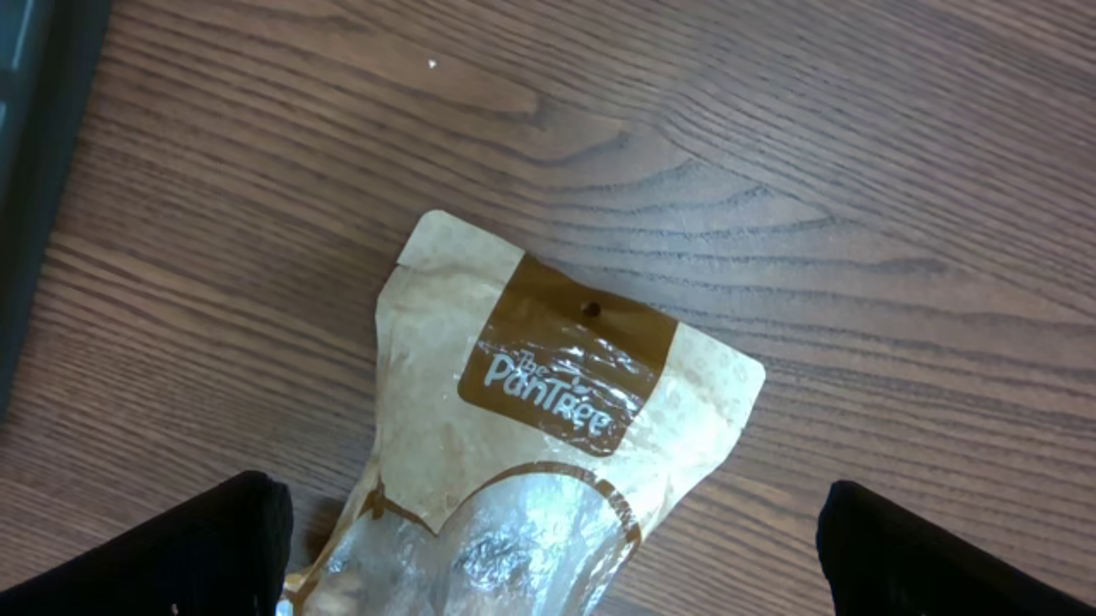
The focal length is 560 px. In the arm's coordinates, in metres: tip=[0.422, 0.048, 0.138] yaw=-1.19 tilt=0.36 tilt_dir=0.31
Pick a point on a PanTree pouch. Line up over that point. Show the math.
PanTree pouch: at (565, 402)
Spot straight below the gripper: (540, 367)
Error right in the image: about 0.010 m
Error up in the image: about -0.015 m
Image right, in the arm's axes = (cos(yaw), sin(yaw)) = (cos(-1.19), sin(-1.19)) = (0.372, -0.928)
Image up, in the arm's axes = (-sin(yaw), cos(yaw)) = (0.928, 0.372)
Move = error right * image right + error up * image up = 0.010 * (0.372, -0.928) + (-0.015) * (0.928, 0.372) = (-0.010, -0.015) m
Target = tip + move = (0.422, 0.048) + (-0.010, -0.015) = (0.412, 0.033) m
Length of the move = sqrt((-0.010)^2 + (-0.015)^2) = 0.018 m
Lined up before the move (within 0.02 m)? 0.018 < 0.02, so yes
